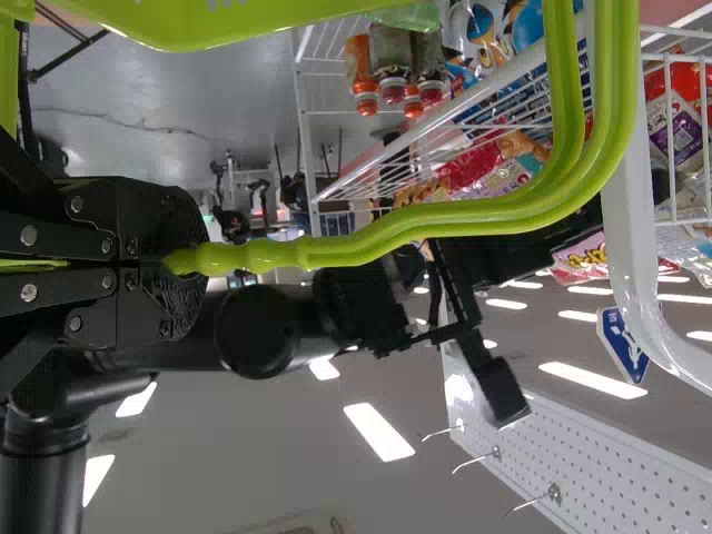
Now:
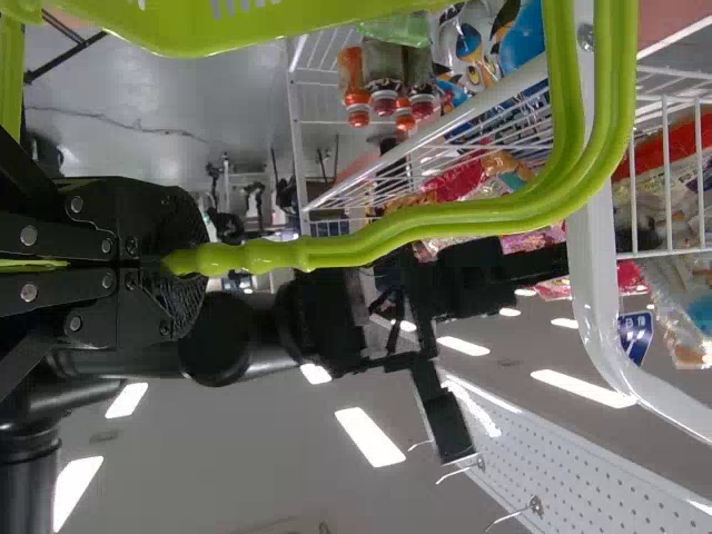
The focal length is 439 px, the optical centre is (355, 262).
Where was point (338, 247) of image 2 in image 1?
moved
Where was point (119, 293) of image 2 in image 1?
on the gripper
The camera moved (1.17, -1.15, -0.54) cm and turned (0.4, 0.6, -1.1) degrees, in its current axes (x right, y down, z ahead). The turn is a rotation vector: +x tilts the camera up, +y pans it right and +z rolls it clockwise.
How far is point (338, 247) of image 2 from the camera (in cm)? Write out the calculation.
Match in image 1: it moved, so can't triangulate
Depth ≈ 16.4 cm
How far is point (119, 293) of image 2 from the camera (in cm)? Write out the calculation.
Match in image 1: it moves with the camera, so can't triangulate
Depth ≈ 14.7 cm
